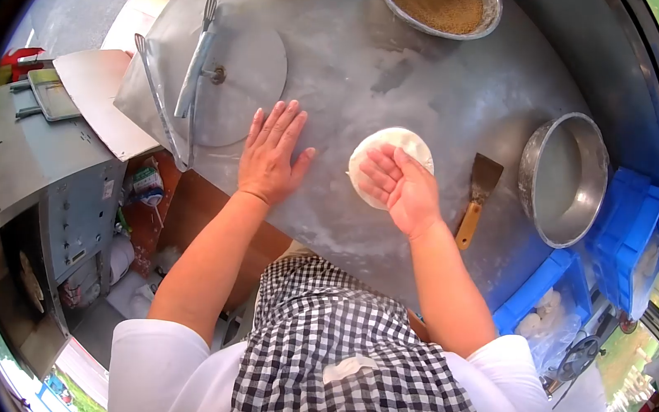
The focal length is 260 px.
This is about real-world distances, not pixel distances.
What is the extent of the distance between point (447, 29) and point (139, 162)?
1235mm

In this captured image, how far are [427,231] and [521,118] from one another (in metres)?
0.322

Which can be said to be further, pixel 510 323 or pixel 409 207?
pixel 510 323

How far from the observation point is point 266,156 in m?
0.380

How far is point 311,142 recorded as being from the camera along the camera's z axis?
416 mm

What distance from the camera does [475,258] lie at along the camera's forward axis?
1.633ft

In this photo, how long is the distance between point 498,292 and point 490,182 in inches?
11.95

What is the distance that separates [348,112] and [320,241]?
23.5 centimetres

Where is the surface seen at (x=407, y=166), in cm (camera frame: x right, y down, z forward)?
(11.7, -6.1, 37.2)

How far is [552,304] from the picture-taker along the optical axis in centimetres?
50.1

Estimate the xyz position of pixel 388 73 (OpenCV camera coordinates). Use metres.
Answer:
(0.091, -0.222, 0.374)

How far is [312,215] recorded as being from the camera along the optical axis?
1.508ft

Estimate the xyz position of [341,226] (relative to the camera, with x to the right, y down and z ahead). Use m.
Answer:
(0.022, 0.038, 0.463)

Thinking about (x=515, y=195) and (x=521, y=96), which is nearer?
(x=521, y=96)

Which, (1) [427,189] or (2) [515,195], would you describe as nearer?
(1) [427,189]

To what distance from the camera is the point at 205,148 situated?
1.380 ft

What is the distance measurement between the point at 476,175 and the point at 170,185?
3.999ft

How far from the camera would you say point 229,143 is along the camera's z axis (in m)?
0.416

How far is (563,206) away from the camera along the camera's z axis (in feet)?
1.328

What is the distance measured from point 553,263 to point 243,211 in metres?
0.708

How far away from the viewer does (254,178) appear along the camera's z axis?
391mm
